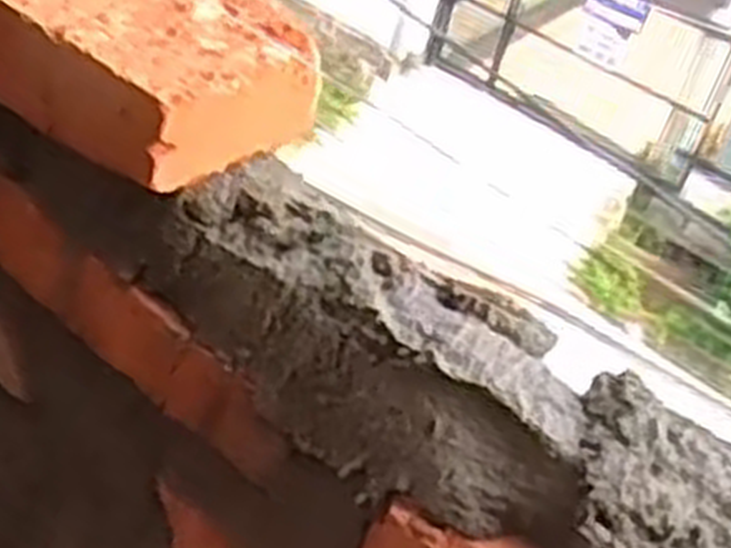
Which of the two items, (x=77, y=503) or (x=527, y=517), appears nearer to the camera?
(x=527, y=517)

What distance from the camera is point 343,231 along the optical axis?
46.3 cm

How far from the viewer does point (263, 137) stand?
19.60 inches

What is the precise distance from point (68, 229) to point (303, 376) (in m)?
0.125

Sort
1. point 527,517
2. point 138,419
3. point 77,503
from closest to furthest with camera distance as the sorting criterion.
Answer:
point 527,517 → point 138,419 → point 77,503

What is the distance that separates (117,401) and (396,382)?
0.532ft

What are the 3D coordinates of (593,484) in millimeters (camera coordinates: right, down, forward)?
(72, 67, 408)

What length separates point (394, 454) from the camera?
43.5 centimetres

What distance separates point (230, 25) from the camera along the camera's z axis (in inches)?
19.30

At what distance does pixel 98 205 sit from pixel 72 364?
0.100 m

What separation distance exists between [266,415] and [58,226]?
0.413 feet

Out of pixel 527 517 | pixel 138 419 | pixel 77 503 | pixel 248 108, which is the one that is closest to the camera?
pixel 527 517

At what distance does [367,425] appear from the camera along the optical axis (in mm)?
440

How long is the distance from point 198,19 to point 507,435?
205mm

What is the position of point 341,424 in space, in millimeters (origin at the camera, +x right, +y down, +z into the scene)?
(-9, 54, 446)

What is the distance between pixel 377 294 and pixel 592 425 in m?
0.084

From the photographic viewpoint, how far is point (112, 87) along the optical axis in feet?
1.457

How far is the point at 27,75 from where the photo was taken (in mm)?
470

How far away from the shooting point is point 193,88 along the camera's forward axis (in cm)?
44.5

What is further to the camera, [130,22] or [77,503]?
[77,503]

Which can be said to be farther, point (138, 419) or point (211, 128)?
point (138, 419)

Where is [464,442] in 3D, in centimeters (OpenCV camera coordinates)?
(3.3, 5.8, 42.8)

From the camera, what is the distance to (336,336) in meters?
0.444
